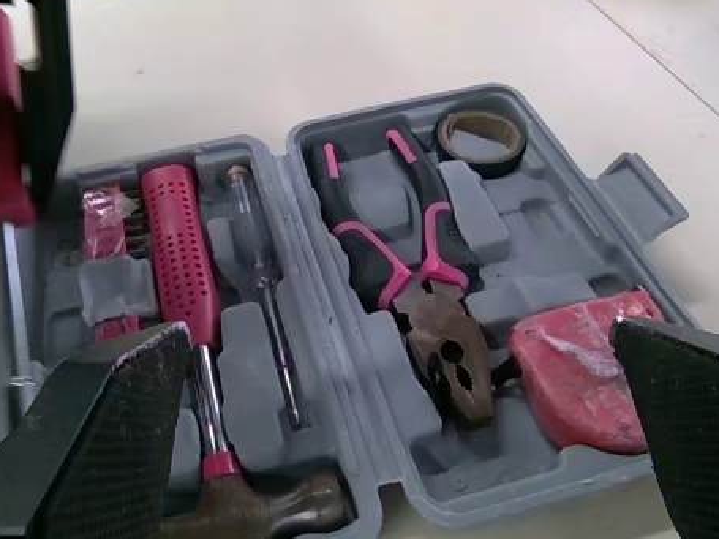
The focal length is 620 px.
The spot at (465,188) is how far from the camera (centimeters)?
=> 27 cm
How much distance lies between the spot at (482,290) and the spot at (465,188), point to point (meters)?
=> 0.05 m
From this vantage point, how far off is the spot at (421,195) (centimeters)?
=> 27 cm
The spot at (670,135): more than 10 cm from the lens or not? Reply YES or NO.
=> YES
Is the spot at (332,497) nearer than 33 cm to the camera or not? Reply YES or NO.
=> YES
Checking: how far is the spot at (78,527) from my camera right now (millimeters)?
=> 60 mm
